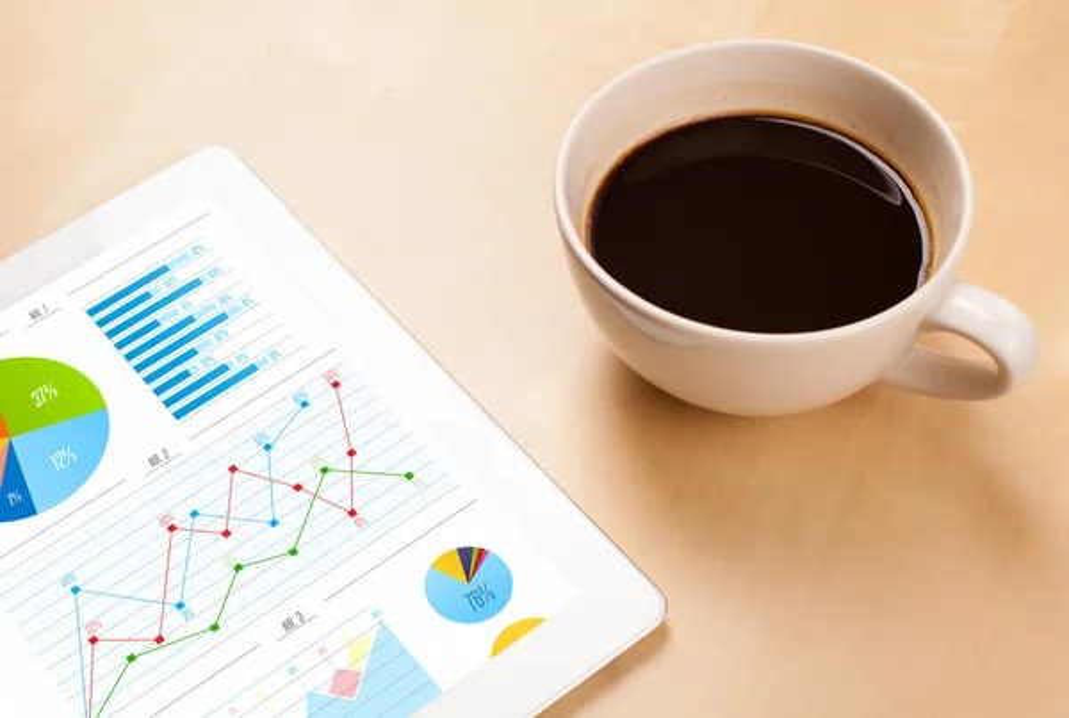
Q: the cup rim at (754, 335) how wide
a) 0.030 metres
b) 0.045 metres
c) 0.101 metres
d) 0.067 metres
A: c
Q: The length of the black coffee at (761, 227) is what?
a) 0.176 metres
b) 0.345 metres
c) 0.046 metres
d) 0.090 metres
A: d
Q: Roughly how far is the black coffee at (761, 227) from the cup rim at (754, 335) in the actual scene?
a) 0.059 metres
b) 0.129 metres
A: a
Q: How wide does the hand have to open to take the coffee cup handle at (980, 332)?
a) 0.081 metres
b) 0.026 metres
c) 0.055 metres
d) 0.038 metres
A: d
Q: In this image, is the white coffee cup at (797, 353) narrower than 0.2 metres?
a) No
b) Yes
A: b
